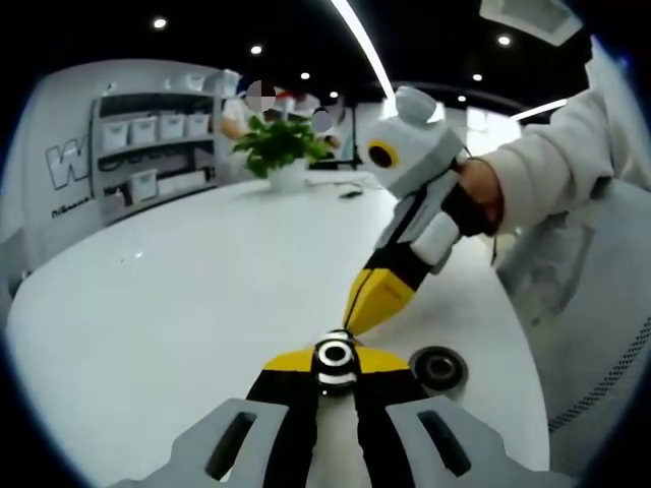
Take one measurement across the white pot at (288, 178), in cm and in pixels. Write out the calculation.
Actual span ≈ 14.2 cm
Edges: (270, 184), (305, 172)
Span in the image = √((305 − 270)² + (184 − 172)²) = 37 px
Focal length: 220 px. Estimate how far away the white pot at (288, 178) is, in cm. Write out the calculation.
Distance = focal length × actual span ÷ span in the image = 220 × 14.2 ÷ 37 = 84.4 cm
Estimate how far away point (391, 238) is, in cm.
17.1
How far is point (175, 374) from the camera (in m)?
0.108
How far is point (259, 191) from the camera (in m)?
0.853
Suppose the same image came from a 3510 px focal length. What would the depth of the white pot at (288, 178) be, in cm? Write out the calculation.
Distance = focal length × actual span ÷ span in the image = 3510 × 14.2 ÷ 37 = 1347.1 cm
